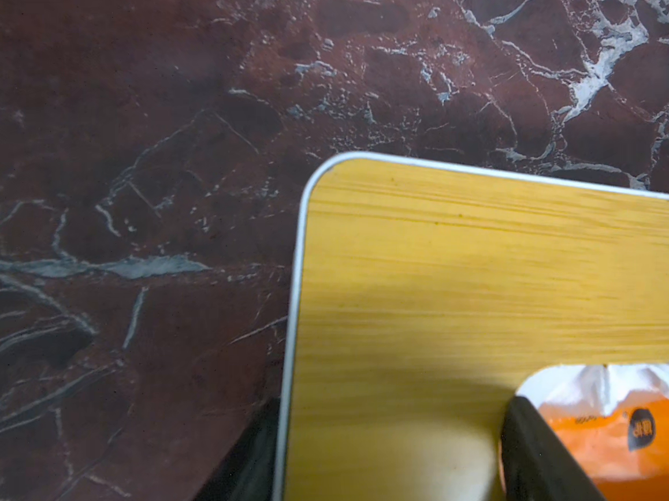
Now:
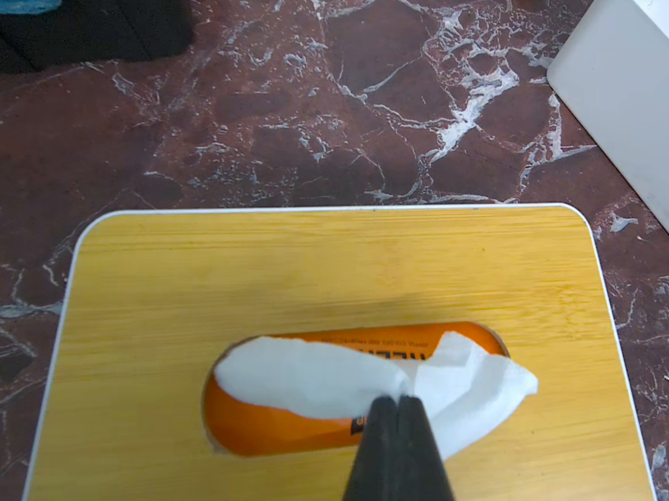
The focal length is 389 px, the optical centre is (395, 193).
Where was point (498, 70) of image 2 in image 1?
[629, 21]
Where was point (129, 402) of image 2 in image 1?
[394, 462]
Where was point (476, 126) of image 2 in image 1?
[608, 84]
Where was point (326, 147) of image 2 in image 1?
[451, 86]
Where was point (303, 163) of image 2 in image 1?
[426, 104]
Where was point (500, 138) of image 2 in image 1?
[631, 102]
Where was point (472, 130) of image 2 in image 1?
[604, 88]
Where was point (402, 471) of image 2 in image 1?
on the gripper
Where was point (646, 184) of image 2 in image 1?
out of view
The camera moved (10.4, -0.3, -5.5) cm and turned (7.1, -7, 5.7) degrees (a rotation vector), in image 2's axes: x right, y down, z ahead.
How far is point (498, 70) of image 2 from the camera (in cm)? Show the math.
Same point in image 1: (629, 21)
Lens distortion: small, but non-square pixels can throw off triangulation
Depth by eye ≈ 32.4 cm
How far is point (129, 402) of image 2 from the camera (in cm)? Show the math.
Same point in image 1: (394, 462)
Lens distortion: small, but non-square pixels can throw off triangulation
Depth by eye ≈ 12.9 cm
